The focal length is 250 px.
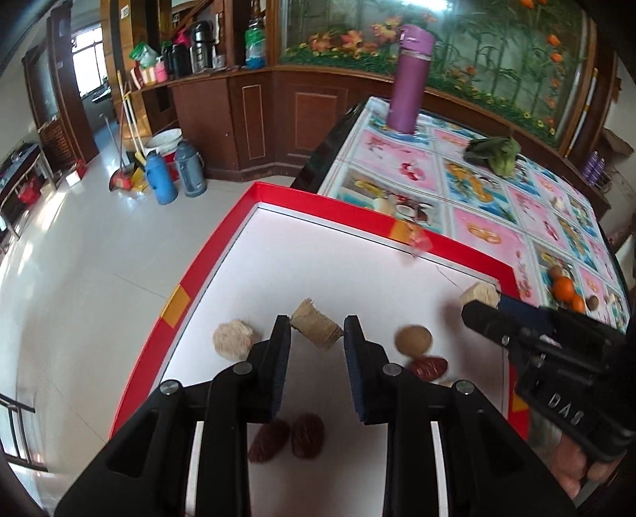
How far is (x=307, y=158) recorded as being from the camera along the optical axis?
1.418 metres

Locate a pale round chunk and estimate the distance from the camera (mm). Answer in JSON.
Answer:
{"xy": [233, 339], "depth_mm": 130}

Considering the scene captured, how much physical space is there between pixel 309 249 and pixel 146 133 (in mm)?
1965

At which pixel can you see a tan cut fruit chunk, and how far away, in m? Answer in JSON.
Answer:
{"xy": [317, 329], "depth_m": 0.109}

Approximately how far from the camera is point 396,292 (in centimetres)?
18.4

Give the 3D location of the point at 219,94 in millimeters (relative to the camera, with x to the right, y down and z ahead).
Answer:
(-508, -892, 1000)

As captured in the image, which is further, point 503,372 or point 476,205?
point 476,205

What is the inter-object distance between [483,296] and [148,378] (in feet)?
0.730

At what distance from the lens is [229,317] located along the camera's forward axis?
156 millimetres

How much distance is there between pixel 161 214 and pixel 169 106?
0.922 meters

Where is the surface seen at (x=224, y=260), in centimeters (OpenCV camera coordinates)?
(-7.1, -0.1, 18.3)

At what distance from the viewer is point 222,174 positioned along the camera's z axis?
1.453 m

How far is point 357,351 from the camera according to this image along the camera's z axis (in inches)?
3.48

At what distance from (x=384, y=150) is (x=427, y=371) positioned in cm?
32.4

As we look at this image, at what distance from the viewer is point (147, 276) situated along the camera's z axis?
1.036 m

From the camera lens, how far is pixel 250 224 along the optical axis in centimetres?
20.8

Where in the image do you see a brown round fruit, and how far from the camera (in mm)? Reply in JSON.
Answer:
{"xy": [413, 341], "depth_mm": 141}

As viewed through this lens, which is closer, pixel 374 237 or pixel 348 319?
pixel 348 319

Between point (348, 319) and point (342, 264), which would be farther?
point (342, 264)

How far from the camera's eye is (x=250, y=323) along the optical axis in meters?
0.156
